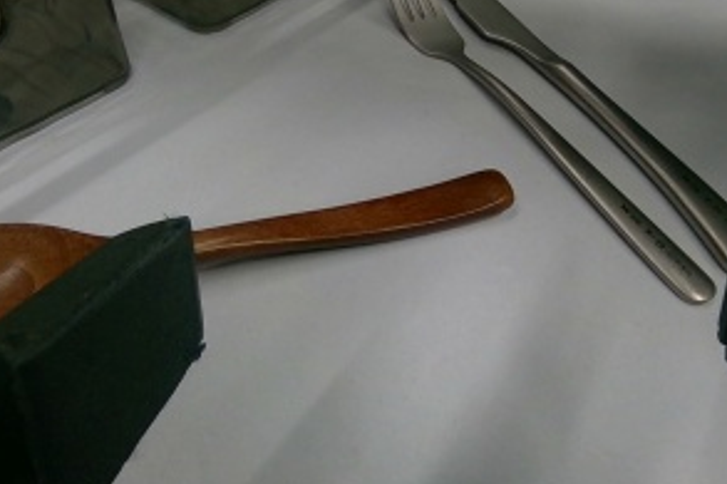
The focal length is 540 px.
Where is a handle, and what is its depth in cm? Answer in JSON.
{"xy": [467, 197], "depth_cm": 17.2}
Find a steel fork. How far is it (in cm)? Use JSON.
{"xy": [428, 28], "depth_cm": 23.6}
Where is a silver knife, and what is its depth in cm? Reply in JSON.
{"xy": [705, 209], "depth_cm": 18.4}
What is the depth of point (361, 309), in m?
0.149
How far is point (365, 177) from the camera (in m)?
0.180
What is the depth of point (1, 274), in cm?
12.7
